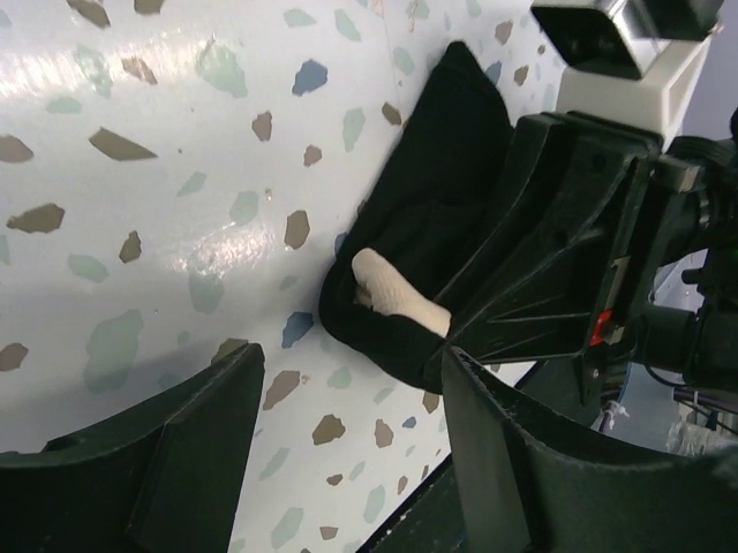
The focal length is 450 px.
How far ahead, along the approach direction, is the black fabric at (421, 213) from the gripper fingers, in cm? approximately 9.0 cm
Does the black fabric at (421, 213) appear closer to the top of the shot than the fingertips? yes
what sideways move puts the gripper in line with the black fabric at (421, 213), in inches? right: 1.2 in
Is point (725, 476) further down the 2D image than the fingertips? yes
